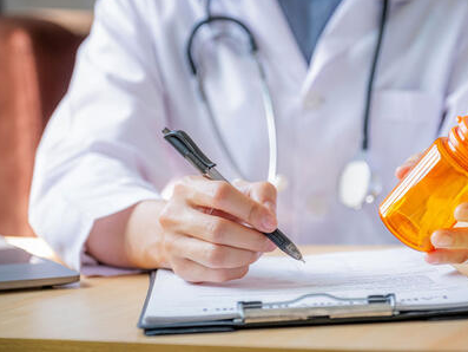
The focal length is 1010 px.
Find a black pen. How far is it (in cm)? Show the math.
Location: (215, 174)
Opposite edges: (165, 128), (304, 261)
Size in pixels = √((304 − 165)² + (261 − 128)²) = 192 px
True size ≈ 13.0 cm
Distance = focal length × true size / size in pixels = 1010 × 13.0 / 192 = 68.4 cm
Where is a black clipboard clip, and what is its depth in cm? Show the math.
Location: (316, 308)
Opposite edges: (239, 312), (394, 304)
Size in pixels = √((394 − 239)² + (312 − 304)²) = 155 px
True size ≈ 9.2 cm
Distance = focal length × true size / size in pixels = 1010 × 9.2 / 155 = 59.9 cm
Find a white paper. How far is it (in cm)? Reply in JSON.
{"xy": [316, 279], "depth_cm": 68.1}
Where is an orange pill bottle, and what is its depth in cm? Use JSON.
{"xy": [443, 182], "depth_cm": 64.3}
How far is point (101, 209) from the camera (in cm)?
79.9
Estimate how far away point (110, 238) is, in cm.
78.8
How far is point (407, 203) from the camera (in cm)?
65.4
